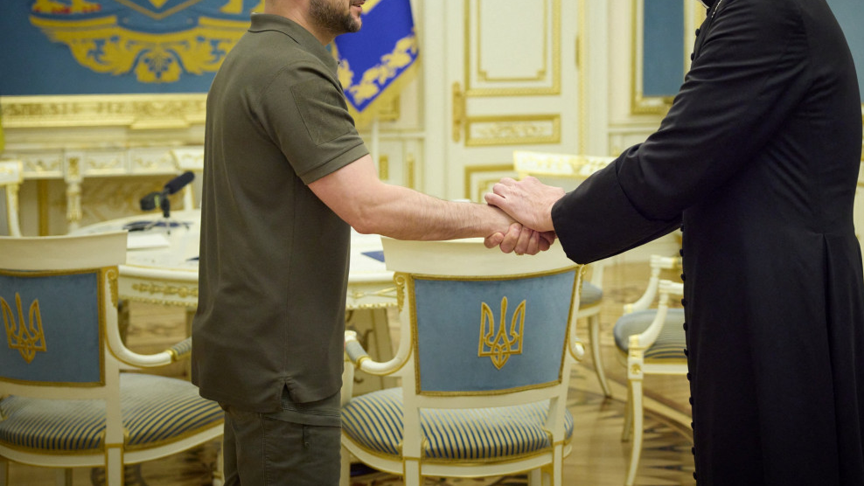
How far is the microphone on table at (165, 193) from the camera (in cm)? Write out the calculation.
Endpoints: (141, 210), (194, 177)
Real size ≈ 24.0 cm
Apparent size = √((194 - 141)² + (210 - 177)²) = 62 px
Focal length ≈ 920 px
Distance from the camera = focal length × real size / apparent size = 920 × 24.0 / 62 = 356.1 cm
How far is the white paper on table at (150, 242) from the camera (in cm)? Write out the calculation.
Endpoints: (126, 242), (168, 240)
Real size ≈ 15.0 cm
Apparent size = √((168 - 126)² + (242 - 240)²) = 42 px
Distance from the camera = focal length × real size / apparent size = 920 × 15.0 / 42 = 328.6 cm
